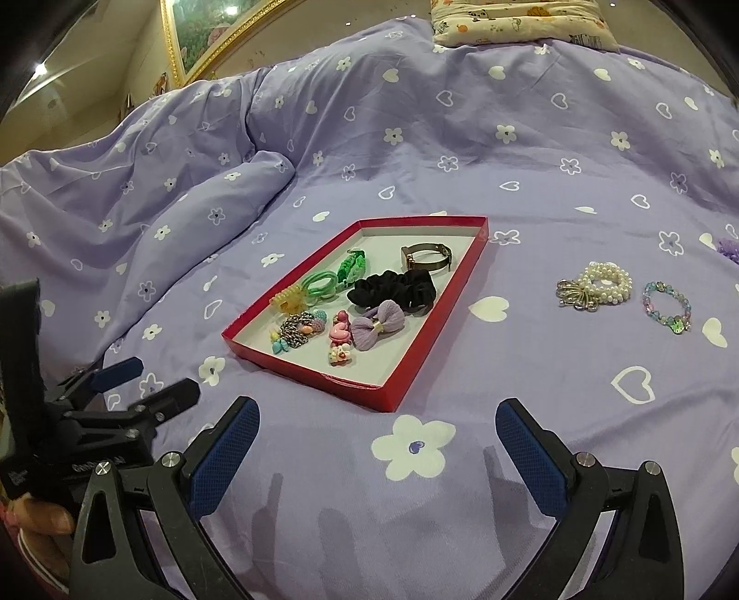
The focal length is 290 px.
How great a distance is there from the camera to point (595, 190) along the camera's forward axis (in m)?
0.333

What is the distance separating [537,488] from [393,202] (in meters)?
0.516

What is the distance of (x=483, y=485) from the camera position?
111 mm

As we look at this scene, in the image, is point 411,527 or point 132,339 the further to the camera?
point 132,339

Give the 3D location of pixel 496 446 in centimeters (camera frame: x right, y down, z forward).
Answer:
(6.1, 6.6, 12.4)

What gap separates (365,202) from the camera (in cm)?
54.0

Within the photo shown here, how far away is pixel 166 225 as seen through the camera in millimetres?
518

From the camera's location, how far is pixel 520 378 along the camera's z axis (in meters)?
0.167

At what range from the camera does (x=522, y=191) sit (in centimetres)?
39.0

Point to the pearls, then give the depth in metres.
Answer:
(600, 284), 0.214 metres

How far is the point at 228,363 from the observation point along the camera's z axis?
276mm

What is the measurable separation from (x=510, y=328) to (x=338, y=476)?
166mm

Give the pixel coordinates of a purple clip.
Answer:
(729,249)

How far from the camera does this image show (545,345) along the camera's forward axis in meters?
0.185

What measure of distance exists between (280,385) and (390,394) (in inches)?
3.66

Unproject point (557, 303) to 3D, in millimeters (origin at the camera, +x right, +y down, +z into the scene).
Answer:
(163, -11, 218)

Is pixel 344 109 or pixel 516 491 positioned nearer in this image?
pixel 516 491

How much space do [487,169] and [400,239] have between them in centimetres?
24.6

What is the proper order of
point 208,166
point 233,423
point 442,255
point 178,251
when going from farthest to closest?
point 208,166, point 178,251, point 442,255, point 233,423

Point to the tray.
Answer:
(259, 318)
